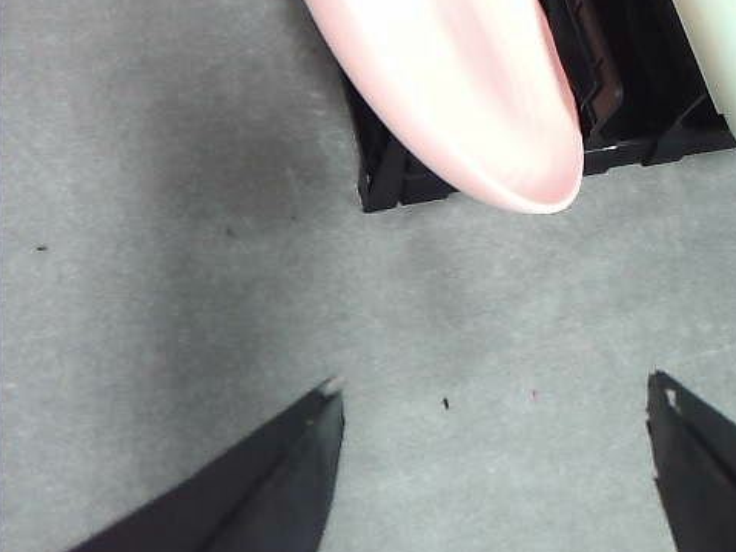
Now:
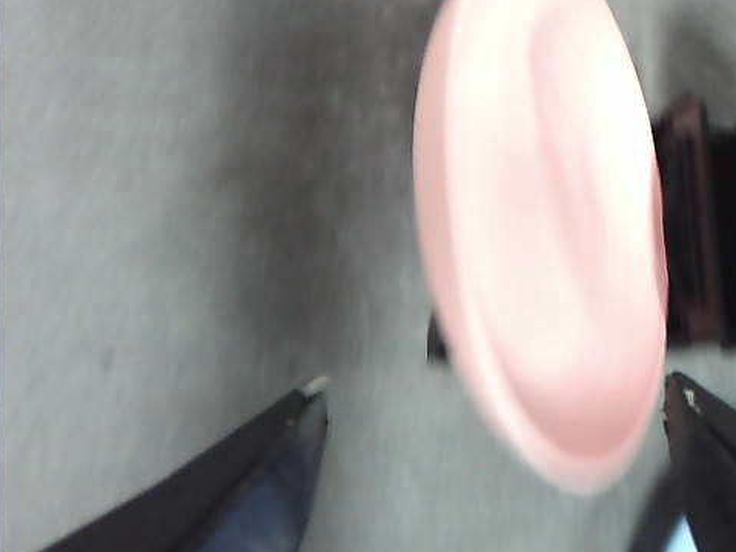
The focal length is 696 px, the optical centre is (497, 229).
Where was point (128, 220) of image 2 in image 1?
[40, 123]
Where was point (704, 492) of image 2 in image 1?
on the gripper
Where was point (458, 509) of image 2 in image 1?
[425, 338]
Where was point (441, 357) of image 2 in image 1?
[376, 203]
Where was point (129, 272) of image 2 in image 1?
[50, 169]
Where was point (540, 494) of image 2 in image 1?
[501, 312]
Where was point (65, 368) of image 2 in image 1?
[1, 263]
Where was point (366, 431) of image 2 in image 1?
[318, 280]
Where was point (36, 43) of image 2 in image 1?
out of view
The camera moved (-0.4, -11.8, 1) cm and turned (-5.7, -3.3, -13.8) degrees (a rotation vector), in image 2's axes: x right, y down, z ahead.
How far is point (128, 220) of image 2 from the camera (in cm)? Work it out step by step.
In image 1: (40, 123)
Lens distortion: small
With the camera's turn undone = (40, 123) rotated by (5.7, 3.3, 13.8) degrees = (129, -45)
Disparity in y = -45 - 220 = -265 px
Pixels from centre = -45 - 229 = -274 px
Depth = (focal length * move down - pixels from centre * move ahead) / disparity = (696 * (-11.8) - (-274) * 1) / (-265) = (-8212.8 - (-274)) / (-265) = -7938.8 / (-265) = 30.0 cm
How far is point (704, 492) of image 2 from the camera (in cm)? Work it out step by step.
In image 1: it moves with the camera, so can't triangulate
Estimated depth: about 10.3 cm
